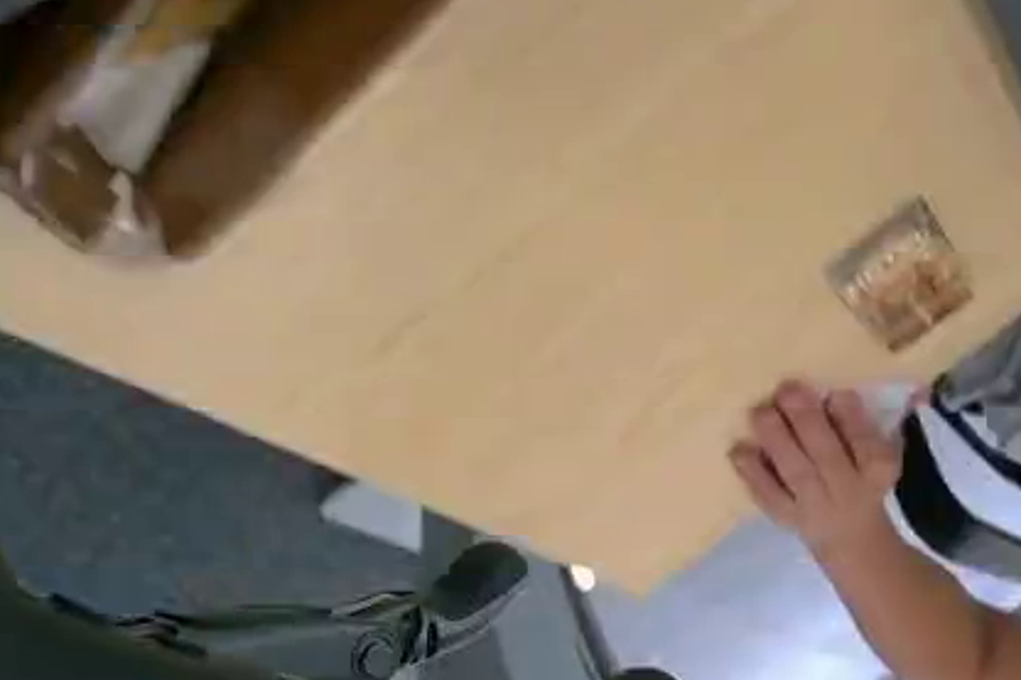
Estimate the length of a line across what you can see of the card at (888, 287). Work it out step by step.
Actual size: about 6.1 cm
Opposite edges: (852, 314), (951, 242)
Size in pixels = sqrt((951 - 852)^2 + (314 - 242)^2) = 122 px
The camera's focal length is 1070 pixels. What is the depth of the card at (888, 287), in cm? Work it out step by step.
Distance = focal length * actual size / size in pixels = 1070 * 6.1 / 122 = 53.5 cm
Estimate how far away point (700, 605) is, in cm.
251.0
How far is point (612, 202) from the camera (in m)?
0.434
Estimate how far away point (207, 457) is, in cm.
151.1
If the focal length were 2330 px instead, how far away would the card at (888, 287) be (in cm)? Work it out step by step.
Distance = focal length * actual size / size in pixels = 2330 * 6.1 / 122 = 116.5 cm
